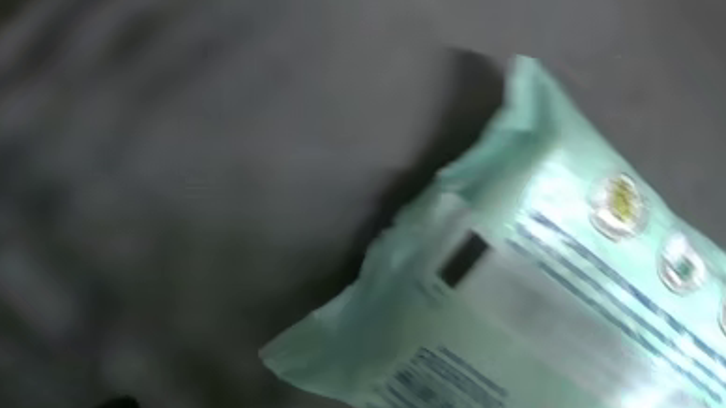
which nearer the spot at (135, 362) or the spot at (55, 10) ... the spot at (55, 10)
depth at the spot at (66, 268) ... 14 cm
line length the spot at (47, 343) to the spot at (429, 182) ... 9 cm
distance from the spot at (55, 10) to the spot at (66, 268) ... 5 cm
